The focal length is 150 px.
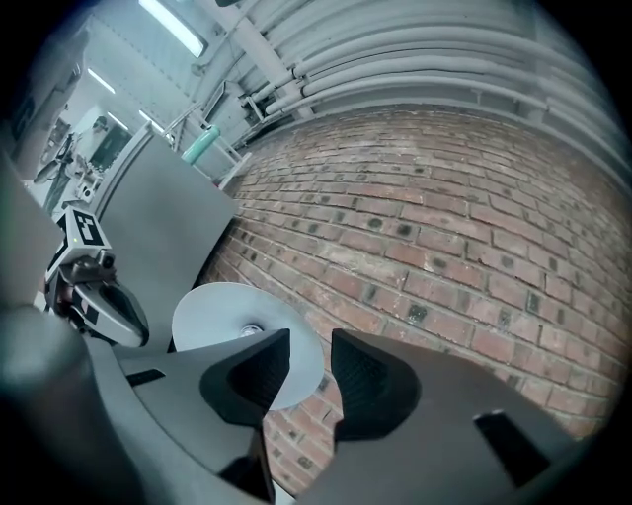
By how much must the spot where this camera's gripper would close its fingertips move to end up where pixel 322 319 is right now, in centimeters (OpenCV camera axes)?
(2.6, 10.5, 23.7)

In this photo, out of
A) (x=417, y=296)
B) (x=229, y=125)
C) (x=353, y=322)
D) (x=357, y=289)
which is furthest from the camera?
(x=229, y=125)

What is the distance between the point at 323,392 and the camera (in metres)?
0.264

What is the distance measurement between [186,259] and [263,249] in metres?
0.384

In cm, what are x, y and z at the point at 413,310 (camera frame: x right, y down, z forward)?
(20.2, 11.5, 26.3)

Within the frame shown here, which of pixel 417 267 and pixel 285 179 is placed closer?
pixel 417 267

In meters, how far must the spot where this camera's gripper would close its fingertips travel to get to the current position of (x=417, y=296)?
0.277

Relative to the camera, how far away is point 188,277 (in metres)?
0.575

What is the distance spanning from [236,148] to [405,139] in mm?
2079

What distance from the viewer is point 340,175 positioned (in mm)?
527

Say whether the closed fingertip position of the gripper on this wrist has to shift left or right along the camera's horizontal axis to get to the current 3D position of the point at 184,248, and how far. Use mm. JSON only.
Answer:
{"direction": "left", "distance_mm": 562}

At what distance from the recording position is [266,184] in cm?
77.7

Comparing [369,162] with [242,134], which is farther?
[242,134]

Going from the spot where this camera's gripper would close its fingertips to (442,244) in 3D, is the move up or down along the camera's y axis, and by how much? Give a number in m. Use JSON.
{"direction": "up", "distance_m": 0.076}

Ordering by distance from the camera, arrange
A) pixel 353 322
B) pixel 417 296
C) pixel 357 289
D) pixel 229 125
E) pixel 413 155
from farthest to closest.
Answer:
pixel 229 125 > pixel 413 155 > pixel 357 289 > pixel 353 322 > pixel 417 296

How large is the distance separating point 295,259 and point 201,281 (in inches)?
24.43

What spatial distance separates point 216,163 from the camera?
1.048 meters

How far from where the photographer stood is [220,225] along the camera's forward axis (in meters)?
0.625

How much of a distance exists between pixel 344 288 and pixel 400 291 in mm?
129

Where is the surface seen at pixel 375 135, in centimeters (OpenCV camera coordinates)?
(27.8, -54.0, 54.6)

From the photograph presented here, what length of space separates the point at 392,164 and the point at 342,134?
0.422 m

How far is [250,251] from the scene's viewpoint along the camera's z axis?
0.585 m

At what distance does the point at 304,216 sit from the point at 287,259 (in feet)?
0.549

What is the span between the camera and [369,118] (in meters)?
0.638

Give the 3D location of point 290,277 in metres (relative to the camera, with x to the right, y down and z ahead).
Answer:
(-0.071, 0.070, 0.437)

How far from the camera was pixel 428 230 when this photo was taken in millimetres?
308

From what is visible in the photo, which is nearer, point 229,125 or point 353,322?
point 353,322
